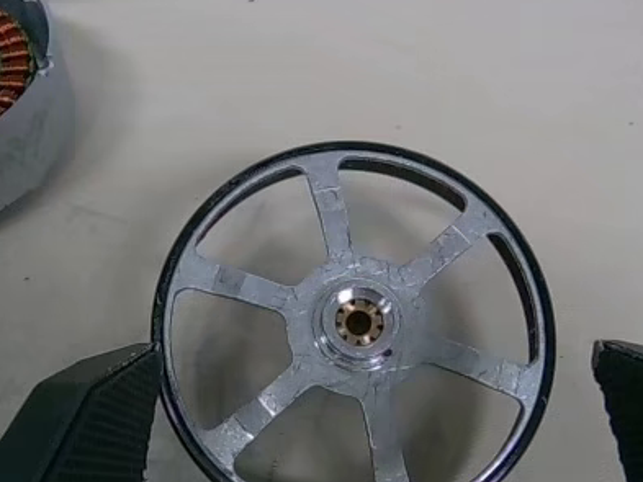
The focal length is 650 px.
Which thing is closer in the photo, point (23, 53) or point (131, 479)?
point (131, 479)

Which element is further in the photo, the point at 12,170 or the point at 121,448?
the point at 12,170

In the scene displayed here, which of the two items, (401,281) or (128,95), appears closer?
(401,281)

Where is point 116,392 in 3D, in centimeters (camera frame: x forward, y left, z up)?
(8.1, 2.6, -2.0)

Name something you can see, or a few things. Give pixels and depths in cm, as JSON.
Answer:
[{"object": "spoked rotor", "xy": [355, 335], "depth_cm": 12.4}]

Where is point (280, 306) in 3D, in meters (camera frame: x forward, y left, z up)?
(0.124, 0.008, -0.013)

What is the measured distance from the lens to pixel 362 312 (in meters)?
0.126

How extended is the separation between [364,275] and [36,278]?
0.260ft

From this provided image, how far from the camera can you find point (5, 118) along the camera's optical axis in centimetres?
14.7

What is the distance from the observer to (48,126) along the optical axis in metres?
0.160

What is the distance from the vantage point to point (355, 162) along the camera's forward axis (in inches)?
5.57

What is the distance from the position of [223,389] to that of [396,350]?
1.59 inches

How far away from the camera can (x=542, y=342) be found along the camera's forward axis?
0.424 feet

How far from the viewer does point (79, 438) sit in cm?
6.8

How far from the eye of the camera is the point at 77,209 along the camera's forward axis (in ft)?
0.536

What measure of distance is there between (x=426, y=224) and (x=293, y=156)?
0.153 ft

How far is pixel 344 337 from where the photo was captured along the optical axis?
4.85 inches

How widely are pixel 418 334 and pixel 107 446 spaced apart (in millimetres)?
67
